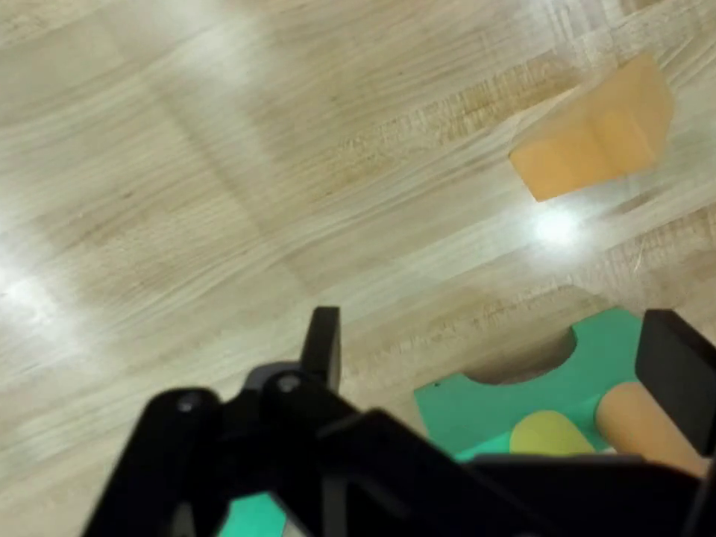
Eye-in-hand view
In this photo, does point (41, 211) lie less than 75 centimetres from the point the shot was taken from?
Yes.
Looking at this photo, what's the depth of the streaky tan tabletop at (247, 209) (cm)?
33.1 centimetres.
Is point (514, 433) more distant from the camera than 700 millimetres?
No.
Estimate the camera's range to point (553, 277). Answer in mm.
364 millimetres.
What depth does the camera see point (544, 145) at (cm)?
31.8 centimetres.
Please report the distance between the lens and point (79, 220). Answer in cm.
32.3 centimetres.
